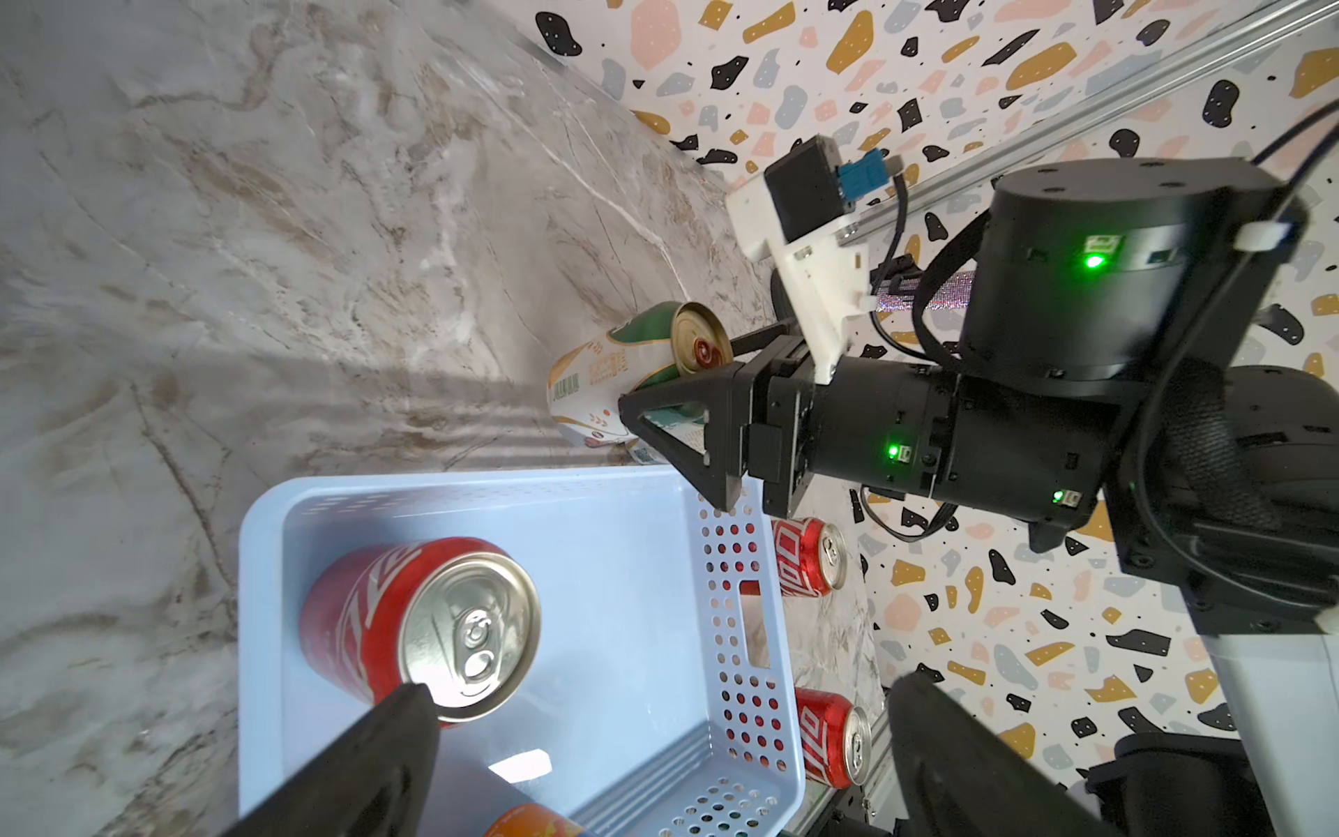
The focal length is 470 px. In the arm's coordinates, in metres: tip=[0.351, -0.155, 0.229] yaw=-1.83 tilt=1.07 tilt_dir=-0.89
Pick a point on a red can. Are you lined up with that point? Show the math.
Red can: at (362, 614)
Spot straight below the gripper: (442, 662)
Offset right in the image: about -0.023 m
Offset up in the image: about 0.015 m
Image right, in the arm's axes = (cos(yaw), sin(yaw)) = (cos(-1.83), sin(-1.83)) = (-0.256, -0.967)
Image up, in the arm's axes = (-sin(yaw), cos(yaw)) = (0.967, -0.256)
Move = offset right * image right + offset up * image up = -0.023 * (-0.256, -0.967) + 0.015 * (0.967, -0.256) = (0.020, 0.018) m
Goal = tip + move = (0.351, -0.155) + (0.020, 0.018) = (0.371, -0.137) m
Distance to move = sqrt(0.020^2 + 0.018^2) = 0.027 m
Lined up (within 0.02 m)? 0.027 >= 0.02, so no
